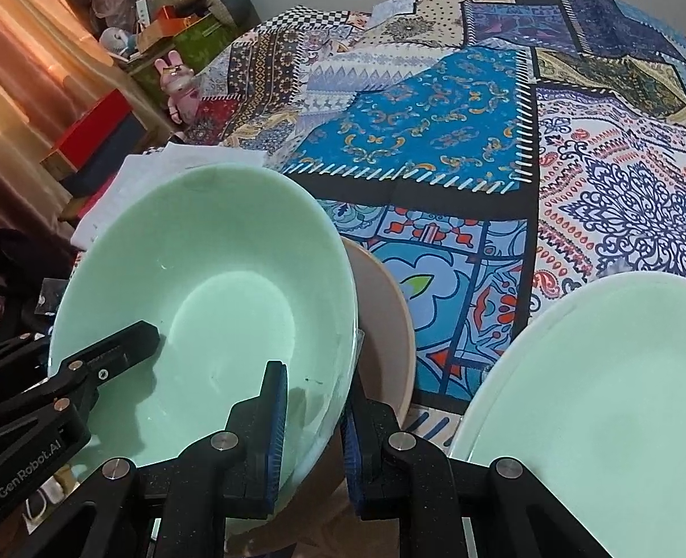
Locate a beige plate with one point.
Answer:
(385,322)

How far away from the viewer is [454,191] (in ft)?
0.739

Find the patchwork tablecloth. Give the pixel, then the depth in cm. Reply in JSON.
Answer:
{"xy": [459, 151], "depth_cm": 24.8}

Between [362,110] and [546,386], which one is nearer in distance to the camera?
[546,386]

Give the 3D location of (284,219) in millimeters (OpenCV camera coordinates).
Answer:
(-23, -24, 138)

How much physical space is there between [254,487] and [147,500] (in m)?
0.025

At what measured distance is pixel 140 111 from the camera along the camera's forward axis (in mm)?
1281

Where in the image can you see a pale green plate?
(619,424)

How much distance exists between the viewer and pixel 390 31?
547mm

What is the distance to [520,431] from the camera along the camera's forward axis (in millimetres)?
107

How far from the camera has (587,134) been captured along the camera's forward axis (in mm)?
202

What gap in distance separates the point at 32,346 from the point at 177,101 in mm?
904

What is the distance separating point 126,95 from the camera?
1.216 m

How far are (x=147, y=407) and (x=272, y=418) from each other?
0.099 metres

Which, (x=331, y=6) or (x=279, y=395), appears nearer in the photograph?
(x=279, y=395)

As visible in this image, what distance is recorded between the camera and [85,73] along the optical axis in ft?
3.458

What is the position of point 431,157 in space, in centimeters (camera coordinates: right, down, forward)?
(6.9, -9.2, 25.1)

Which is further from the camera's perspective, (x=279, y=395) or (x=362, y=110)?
(x=362, y=110)

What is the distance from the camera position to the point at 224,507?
0.197 feet

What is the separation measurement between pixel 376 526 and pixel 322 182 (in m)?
0.235
